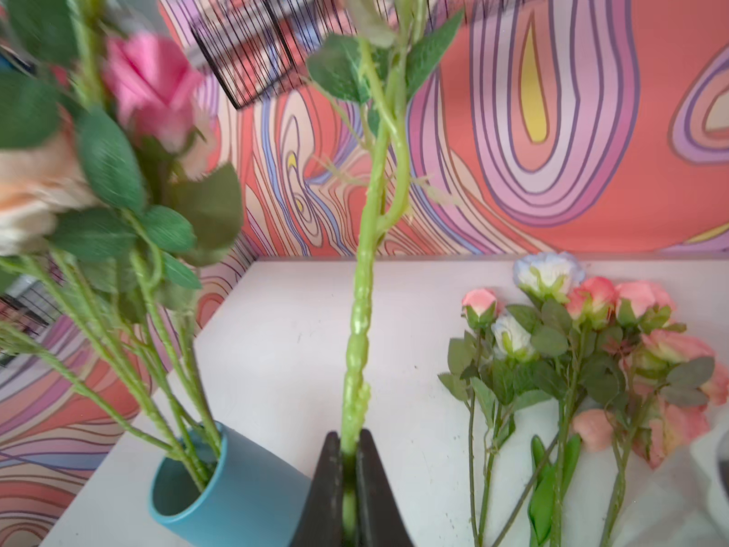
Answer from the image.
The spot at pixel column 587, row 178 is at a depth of 46.8 centimeters.
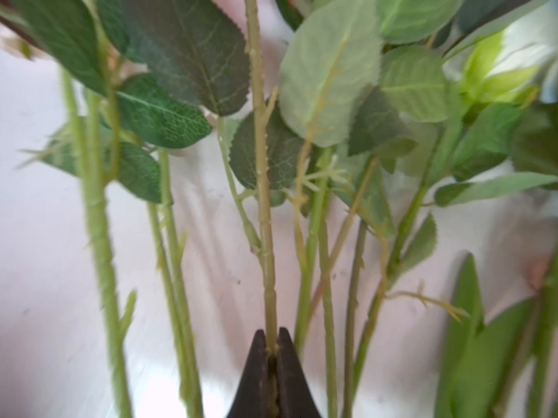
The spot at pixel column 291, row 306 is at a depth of 13.0 centimeters.
